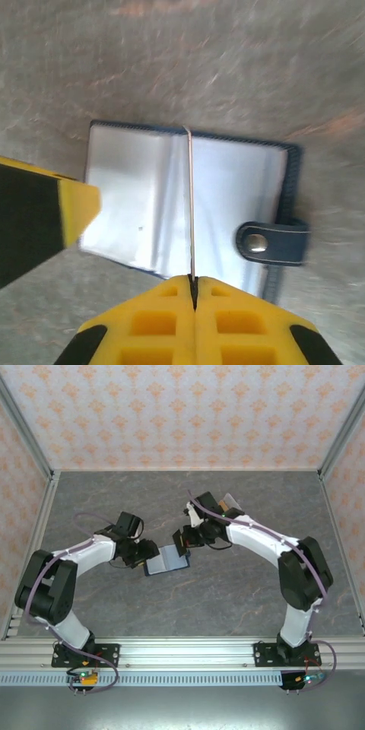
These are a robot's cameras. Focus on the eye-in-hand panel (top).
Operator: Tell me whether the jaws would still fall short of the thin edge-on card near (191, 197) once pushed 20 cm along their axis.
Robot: Nope.
